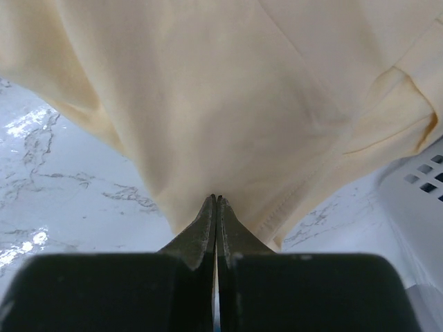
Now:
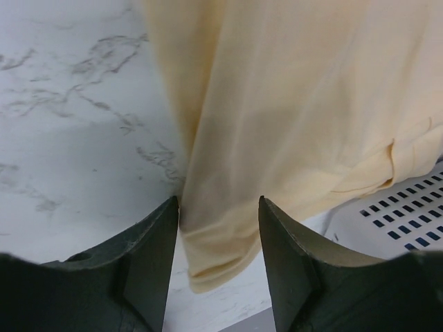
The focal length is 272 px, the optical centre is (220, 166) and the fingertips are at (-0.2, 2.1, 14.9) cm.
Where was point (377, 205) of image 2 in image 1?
[430, 164]
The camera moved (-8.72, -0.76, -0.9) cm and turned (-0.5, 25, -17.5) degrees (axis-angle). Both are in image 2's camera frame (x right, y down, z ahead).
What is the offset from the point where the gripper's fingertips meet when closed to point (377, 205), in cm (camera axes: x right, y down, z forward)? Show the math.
In image 1: (430, 164)
Lens distortion: small
With the camera's turn undone = (430, 164) rotated by (0.5, -25, 17.5) degrees = (276, 198)
Shift in x = 276 - 377 = -101 px
Pixels from centre = 276 - 220 = 56 px
Depth = (focal length × move right - pixels from centre × move ahead) / shift = (272 × (-8.72) - 56 × (-0.9)) / (-101) = (-2371.84 - (-50.4)) / (-101) = -2321.44 / (-101) = 23.0 cm
Right of the camera ≈ 13.5 cm
Down from the camera ≈ 3.4 cm
Offset = (right, down, depth) - fingertips = (13.5, 3.4, 23.0) - (-0.2, 2.1, 14.9) = (13.7, 1.3, 8.1) cm
Would closing now pinch that exact spot? no
